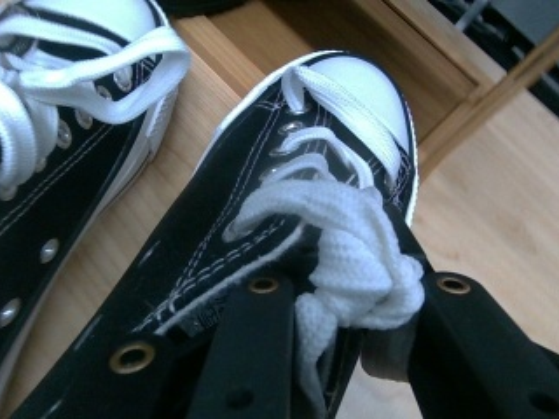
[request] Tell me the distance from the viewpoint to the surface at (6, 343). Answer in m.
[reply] Approximately 0.120 meters.
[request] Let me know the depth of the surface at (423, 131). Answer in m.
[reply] Approximately 0.280 meters.
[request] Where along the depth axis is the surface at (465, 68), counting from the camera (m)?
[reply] Approximately 0.345 meters.
